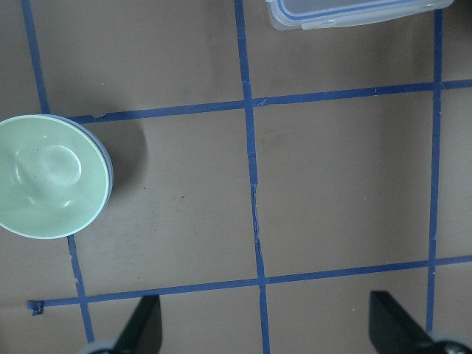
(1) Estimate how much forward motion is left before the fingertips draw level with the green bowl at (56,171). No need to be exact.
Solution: Roughly 10 inches.
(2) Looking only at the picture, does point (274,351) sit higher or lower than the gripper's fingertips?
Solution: Lower.
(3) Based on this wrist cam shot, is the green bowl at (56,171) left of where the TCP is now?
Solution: Yes.
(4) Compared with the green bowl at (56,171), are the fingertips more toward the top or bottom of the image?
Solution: Bottom.
